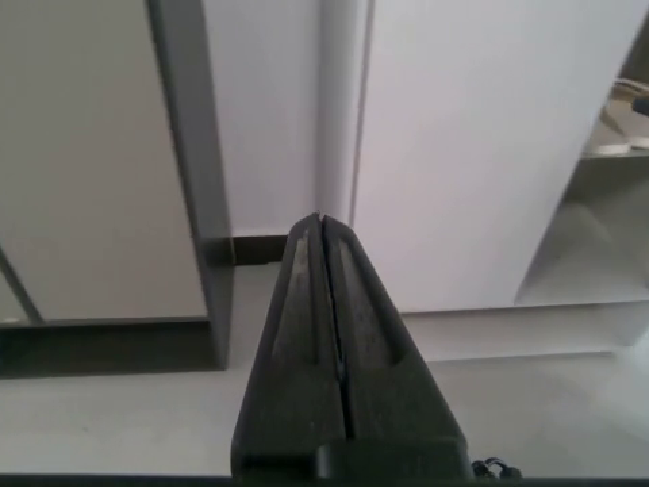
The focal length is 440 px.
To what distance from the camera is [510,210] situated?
0.638 metres

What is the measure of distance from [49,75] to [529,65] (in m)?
0.527

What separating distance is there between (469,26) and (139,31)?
344mm

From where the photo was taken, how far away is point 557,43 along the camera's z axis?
1.633 ft

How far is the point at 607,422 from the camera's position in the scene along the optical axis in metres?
0.790

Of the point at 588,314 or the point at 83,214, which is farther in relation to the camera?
the point at 588,314

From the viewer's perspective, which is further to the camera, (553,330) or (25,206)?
(553,330)

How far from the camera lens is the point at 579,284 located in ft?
2.645

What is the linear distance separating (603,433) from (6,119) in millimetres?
999

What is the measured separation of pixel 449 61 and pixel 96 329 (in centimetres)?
75.3

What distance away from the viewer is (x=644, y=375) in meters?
0.863

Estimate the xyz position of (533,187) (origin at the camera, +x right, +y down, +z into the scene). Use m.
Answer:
(0.278, -0.075, 0.616)

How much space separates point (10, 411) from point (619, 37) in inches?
40.57

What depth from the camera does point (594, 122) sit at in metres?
0.564

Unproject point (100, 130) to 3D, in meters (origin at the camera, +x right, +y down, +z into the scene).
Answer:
(-0.264, -0.133, 0.499)

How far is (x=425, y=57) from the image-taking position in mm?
492

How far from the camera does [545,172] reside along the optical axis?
602 mm

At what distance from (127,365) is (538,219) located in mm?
724

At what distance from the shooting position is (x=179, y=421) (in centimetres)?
73.0

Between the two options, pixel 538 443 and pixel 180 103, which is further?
pixel 538 443

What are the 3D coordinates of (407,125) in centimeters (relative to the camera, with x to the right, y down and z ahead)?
(9.8, -14.2, 54.3)
